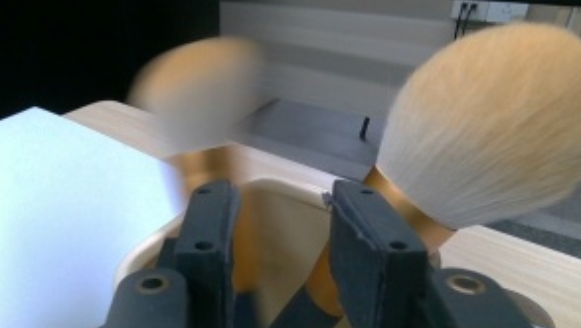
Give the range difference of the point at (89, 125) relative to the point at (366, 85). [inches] -37.5
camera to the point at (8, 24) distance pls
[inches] 45.9
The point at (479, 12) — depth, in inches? 46.7
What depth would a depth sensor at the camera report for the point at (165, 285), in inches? 2.4
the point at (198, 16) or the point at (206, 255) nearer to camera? point at (206, 255)
